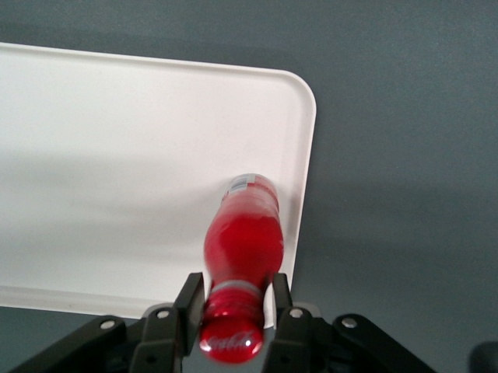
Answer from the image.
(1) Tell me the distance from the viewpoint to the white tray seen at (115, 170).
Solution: The camera is 11.6 inches from the white tray seen at (115, 170).
